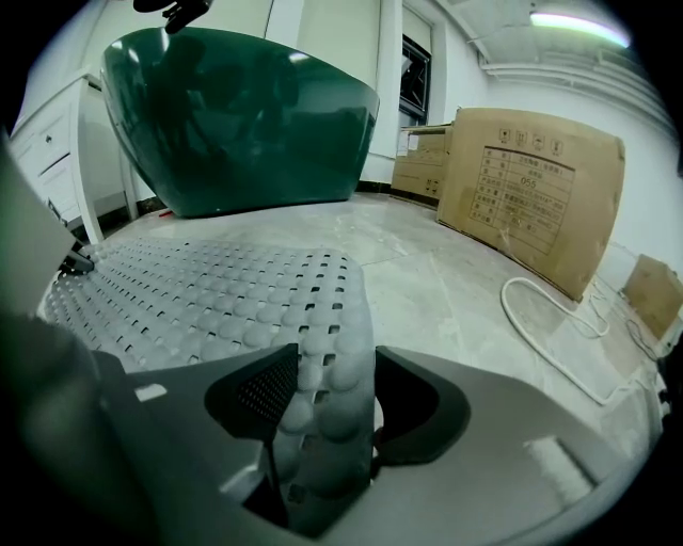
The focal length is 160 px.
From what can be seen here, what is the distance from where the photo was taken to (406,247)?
317mm

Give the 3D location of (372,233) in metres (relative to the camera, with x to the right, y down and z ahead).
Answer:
(0.081, -0.083, 0.375)

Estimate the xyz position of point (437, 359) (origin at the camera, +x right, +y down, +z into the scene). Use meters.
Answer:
(0.051, 0.048, 0.069)

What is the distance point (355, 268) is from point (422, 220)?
47.9cm

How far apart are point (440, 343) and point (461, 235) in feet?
1.602

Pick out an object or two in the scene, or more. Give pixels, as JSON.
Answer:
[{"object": "dark green bathtub", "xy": [235, 116]}]

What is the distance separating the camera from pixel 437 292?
0.197m

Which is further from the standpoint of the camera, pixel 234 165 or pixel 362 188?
pixel 362 188

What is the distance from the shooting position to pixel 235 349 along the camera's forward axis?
0.368ft

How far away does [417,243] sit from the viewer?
34.4 centimetres

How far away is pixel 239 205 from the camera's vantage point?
1.519ft

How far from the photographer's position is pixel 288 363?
84 mm

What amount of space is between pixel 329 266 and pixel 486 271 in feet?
1.030

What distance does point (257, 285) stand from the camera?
0.596 feet

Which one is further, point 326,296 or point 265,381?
point 326,296

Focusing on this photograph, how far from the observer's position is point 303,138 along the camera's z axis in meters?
0.440

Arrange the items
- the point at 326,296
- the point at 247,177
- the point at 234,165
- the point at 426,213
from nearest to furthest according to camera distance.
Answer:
the point at 326,296 < the point at 234,165 < the point at 247,177 < the point at 426,213

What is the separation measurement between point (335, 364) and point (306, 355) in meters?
0.024
